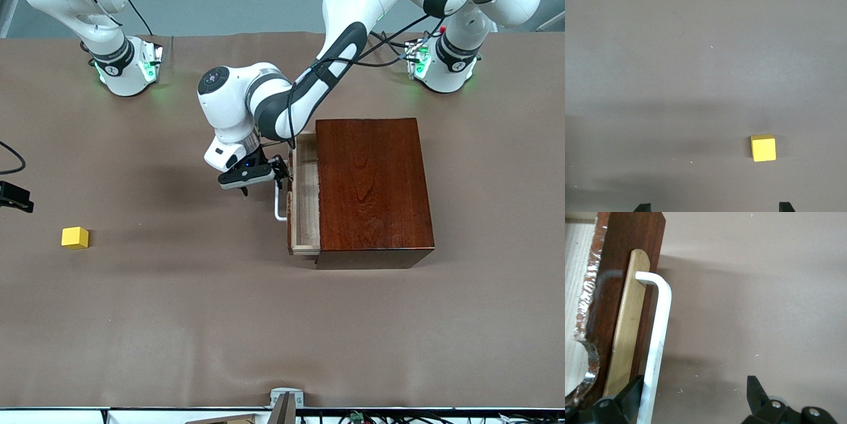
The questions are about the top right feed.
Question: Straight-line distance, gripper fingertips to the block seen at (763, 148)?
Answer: 32 centimeters.

